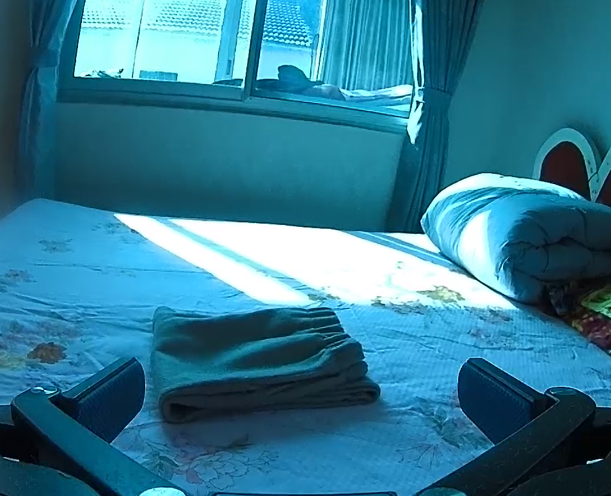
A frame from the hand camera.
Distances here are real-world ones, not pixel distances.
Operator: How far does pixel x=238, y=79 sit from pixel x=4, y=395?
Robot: 190 cm
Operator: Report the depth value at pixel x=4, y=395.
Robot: 51 cm
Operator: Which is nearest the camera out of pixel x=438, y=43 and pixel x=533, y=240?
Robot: pixel x=533, y=240
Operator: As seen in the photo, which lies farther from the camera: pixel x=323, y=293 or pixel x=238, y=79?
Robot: pixel x=238, y=79
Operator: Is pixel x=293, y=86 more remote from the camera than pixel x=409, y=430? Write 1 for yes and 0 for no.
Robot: 1
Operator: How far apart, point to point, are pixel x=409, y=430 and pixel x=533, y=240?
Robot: 75 cm
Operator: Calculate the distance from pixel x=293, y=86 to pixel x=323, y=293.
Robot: 153 cm
